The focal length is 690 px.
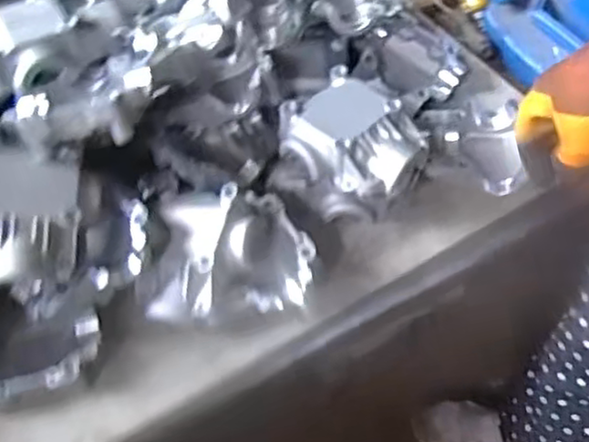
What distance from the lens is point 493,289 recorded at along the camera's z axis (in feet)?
3.746

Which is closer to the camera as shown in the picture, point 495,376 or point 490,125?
point 490,125

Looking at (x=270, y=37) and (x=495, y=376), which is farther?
(x=495, y=376)

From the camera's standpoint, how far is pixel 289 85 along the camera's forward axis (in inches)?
32.25

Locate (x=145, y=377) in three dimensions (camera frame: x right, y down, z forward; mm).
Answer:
(-151, 159, 695)

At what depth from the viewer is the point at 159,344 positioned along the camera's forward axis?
0.712m

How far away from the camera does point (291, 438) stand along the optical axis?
1.116 metres

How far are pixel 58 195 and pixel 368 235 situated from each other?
0.327 meters

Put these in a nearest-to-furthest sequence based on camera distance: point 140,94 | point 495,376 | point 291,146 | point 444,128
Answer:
point 140,94 < point 291,146 < point 444,128 < point 495,376

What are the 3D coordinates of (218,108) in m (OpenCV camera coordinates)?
(-0.082, -0.121, 0.758)

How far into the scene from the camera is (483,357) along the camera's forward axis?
1.118m

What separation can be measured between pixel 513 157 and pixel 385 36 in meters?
0.235

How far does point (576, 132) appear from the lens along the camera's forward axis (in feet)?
1.510

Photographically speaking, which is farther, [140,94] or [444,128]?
[444,128]

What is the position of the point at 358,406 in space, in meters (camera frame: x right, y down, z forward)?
(0.107, 0.309, 1.123)

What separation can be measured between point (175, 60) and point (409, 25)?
32.8 centimetres

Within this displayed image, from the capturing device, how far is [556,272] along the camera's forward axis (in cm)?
112.2

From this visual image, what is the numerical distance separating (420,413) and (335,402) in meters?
0.141

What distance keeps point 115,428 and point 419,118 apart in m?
0.491

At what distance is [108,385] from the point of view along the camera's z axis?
0.689m

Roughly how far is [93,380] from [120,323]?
64 millimetres

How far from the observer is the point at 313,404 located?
3.695 ft

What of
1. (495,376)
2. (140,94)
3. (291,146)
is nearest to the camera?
(140,94)
